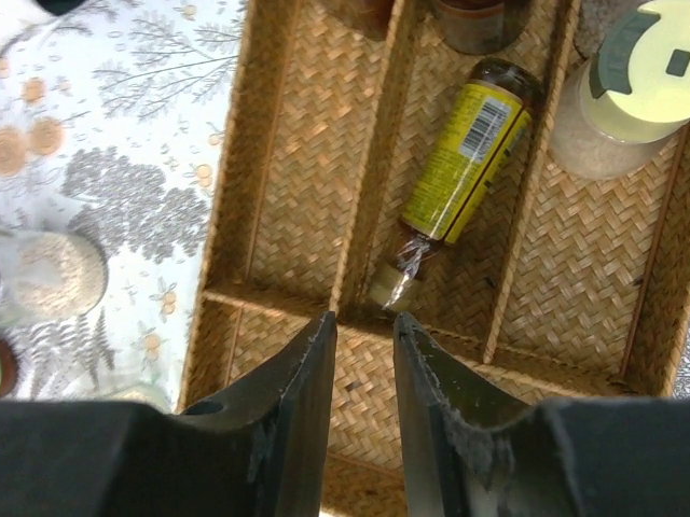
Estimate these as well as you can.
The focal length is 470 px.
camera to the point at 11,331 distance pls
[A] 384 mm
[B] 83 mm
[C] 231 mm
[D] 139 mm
A
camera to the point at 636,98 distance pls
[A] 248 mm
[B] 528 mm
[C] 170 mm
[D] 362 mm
C
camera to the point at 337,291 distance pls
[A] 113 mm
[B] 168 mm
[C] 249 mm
C
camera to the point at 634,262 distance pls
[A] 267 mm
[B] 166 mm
A
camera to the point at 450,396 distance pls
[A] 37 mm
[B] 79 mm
B
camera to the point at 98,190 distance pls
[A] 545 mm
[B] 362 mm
B
